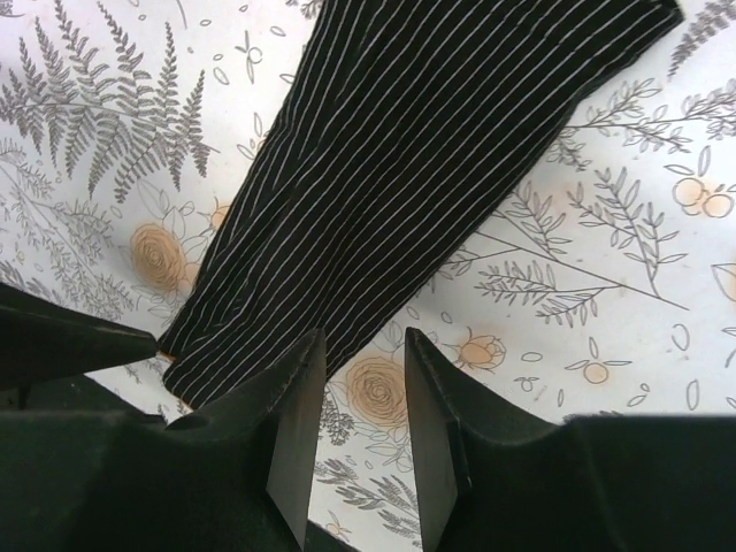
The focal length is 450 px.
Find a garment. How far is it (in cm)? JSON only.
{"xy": [422, 106], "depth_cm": 16.5}
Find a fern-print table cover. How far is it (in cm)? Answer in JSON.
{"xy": [589, 299], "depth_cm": 17.8}
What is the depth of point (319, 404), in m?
0.130
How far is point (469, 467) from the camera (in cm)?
5.6
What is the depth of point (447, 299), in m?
0.199
